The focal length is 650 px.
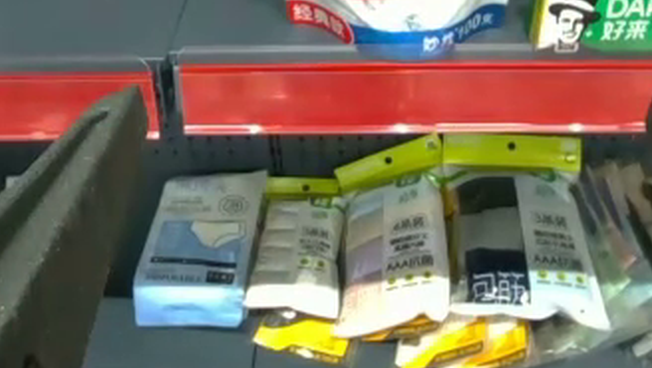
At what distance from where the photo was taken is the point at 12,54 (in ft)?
1.212

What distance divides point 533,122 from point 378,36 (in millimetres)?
100

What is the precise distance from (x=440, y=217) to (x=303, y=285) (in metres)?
0.166

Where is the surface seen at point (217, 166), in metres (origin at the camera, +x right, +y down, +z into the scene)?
(-0.138, -0.023, 0.831)

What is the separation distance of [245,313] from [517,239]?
29.9 centimetres

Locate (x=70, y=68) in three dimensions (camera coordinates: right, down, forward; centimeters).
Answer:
(-14.2, -6.4, 36.0)

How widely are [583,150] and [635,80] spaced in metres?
0.490

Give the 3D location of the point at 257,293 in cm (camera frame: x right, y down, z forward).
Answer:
(-7.4, 11.5, 70.9)

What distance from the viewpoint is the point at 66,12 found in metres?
0.400

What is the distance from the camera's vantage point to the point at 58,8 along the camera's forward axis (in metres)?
0.404

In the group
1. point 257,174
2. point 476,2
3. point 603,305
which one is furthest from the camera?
point 257,174

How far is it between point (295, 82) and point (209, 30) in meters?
0.066

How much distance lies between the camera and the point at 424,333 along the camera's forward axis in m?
0.683

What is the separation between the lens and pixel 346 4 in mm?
333

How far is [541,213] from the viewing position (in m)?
0.706

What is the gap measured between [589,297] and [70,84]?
52.3 centimetres

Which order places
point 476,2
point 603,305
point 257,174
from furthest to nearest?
point 257,174
point 603,305
point 476,2

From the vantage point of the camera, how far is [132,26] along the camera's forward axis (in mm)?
383

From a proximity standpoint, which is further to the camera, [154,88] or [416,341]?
[416,341]

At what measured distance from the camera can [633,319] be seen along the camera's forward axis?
27.97 inches

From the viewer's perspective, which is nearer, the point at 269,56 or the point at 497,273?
the point at 269,56

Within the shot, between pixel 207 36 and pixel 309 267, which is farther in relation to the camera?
pixel 309 267

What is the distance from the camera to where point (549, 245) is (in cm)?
68.2
